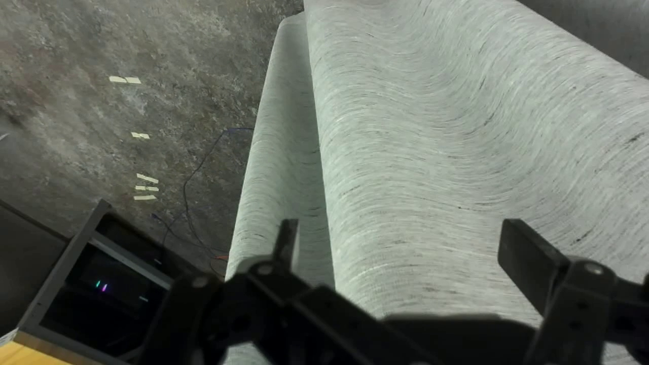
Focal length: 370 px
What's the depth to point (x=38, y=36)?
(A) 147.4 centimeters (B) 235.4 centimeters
A
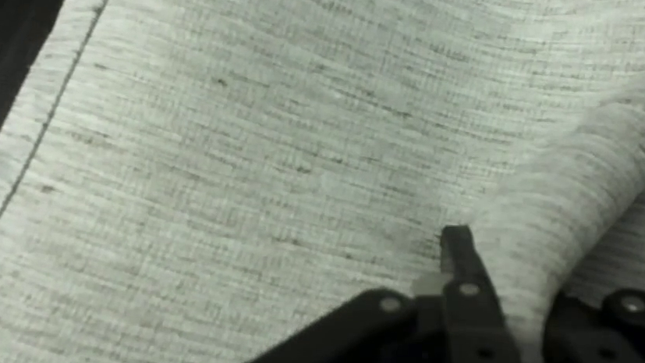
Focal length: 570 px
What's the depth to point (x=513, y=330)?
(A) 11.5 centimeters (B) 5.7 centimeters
A
